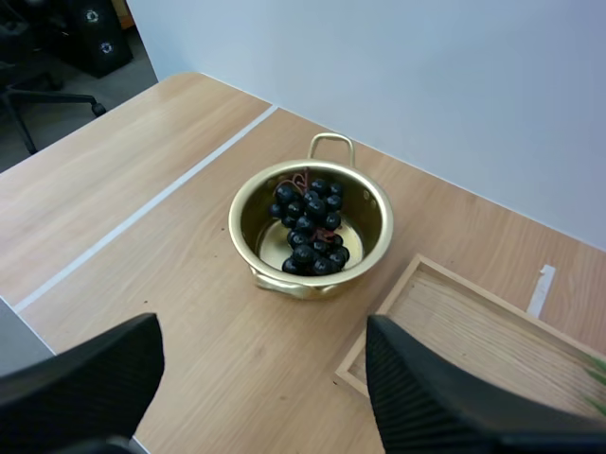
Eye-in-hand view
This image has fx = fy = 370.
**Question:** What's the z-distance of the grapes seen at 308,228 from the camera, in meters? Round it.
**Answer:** Roughly 0.39 meters.

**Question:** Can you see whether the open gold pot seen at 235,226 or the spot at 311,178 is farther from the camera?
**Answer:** The spot at 311,178.

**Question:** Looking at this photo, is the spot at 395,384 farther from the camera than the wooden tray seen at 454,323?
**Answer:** No.

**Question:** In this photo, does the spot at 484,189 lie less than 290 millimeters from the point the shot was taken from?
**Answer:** No.

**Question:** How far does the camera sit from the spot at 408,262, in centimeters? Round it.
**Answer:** Roughly 42 centimeters.

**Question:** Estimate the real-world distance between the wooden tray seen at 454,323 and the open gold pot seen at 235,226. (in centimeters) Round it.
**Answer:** Roughly 24 centimeters.

